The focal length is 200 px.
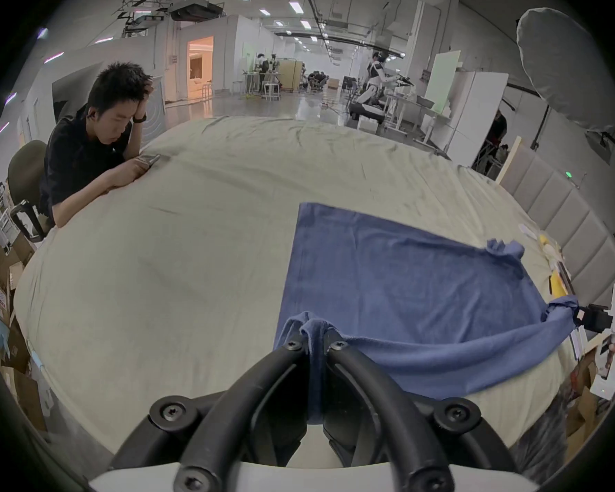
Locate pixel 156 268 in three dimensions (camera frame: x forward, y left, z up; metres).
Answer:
(0.226, 0.215, -0.032)

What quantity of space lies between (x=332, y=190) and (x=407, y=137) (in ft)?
12.53

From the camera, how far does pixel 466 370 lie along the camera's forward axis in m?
0.15

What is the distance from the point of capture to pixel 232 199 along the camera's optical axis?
13.53 inches

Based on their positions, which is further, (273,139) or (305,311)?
(273,139)

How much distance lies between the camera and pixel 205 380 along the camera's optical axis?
0.15 meters

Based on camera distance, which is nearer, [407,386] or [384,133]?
[407,386]

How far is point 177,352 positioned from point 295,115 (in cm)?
393.7

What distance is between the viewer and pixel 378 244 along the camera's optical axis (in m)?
0.31

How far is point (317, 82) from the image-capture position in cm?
522.6

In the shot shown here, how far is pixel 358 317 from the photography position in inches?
8.71

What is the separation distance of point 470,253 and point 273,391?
0.45 m

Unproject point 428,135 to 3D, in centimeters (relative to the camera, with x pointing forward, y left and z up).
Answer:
(297.8, -234.1, 218.2)

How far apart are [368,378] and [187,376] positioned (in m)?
0.19

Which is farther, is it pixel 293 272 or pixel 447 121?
pixel 447 121

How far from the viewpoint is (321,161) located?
495mm

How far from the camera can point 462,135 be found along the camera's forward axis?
217.8 centimetres

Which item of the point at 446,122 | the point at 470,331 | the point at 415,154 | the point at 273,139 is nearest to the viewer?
the point at 470,331

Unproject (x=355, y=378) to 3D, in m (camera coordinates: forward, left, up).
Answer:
(0.065, -0.019, -0.053)

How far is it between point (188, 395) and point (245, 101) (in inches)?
221.71

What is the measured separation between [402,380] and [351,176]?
0.44 meters

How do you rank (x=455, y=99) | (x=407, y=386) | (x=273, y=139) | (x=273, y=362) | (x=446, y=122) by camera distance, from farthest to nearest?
(x=446, y=122)
(x=455, y=99)
(x=273, y=139)
(x=407, y=386)
(x=273, y=362)

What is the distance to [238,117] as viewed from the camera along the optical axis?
79.9 centimetres
